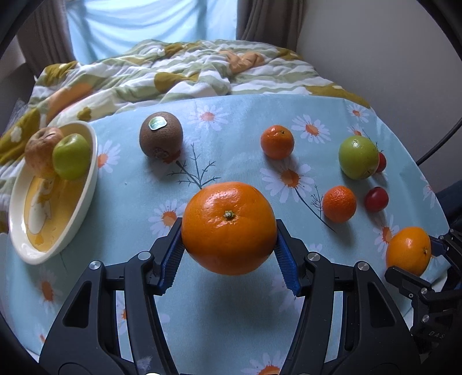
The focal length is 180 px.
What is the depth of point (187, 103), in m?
0.241
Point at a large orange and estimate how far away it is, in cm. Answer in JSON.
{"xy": [228, 226], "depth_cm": 8.4}
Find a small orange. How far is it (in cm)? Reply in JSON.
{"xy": [276, 140], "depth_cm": 17.3}
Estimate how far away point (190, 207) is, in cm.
9.6
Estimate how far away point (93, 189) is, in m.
0.142
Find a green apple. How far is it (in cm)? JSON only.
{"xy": [358, 155], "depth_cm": 15.6}
